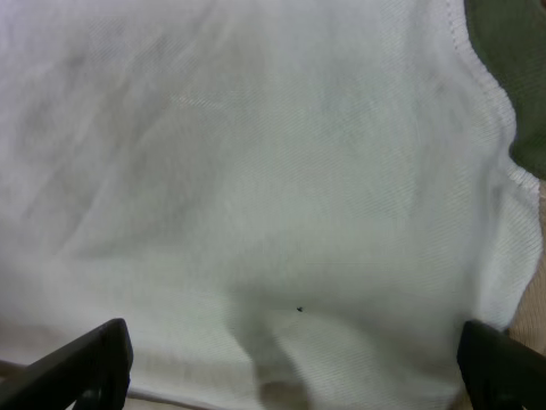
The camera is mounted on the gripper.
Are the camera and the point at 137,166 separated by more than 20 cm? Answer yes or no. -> No.
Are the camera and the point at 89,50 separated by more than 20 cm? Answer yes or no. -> No.
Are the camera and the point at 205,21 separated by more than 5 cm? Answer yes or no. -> Yes.
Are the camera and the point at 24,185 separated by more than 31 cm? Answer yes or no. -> No.
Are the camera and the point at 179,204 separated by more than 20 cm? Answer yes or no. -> No.
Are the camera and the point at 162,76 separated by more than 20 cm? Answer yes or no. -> No.
